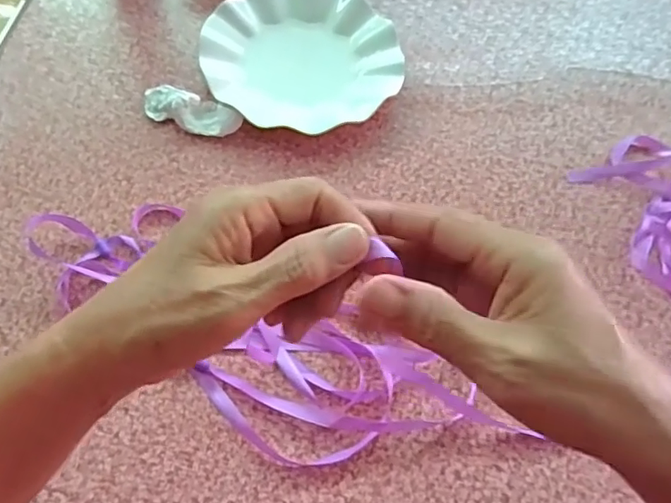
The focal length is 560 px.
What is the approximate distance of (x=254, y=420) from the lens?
0.380 metres

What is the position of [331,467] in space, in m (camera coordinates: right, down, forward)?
(-0.004, 0.140, 0.374)

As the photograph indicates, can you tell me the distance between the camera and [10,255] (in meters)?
0.408

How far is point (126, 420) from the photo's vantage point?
1.214 feet

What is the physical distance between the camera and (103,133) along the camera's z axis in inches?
18.32

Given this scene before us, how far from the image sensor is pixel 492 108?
0.529 m

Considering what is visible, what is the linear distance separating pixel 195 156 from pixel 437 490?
31.4 cm

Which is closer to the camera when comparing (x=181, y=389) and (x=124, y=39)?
(x=181, y=389)

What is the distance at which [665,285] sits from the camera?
1.513 ft

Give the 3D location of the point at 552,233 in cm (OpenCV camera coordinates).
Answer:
(17.6, -1.6, 47.7)

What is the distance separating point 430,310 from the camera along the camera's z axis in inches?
8.92

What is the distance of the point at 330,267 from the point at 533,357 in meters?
0.082

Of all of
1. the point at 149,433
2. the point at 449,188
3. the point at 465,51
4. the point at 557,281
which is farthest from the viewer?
the point at 465,51

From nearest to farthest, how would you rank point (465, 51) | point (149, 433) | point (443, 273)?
point (443, 273), point (149, 433), point (465, 51)

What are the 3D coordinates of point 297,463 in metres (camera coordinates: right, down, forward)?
(-0.026, 0.137, 0.371)

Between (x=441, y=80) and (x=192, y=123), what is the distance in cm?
24.1

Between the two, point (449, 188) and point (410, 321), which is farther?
point (449, 188)

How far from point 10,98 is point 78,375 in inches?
14.27

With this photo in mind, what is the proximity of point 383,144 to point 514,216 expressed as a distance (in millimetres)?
126

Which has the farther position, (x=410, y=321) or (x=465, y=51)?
(x=465, y=51)

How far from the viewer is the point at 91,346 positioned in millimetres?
219

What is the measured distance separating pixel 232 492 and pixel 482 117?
1.246 feet

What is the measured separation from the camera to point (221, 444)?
37.1cm
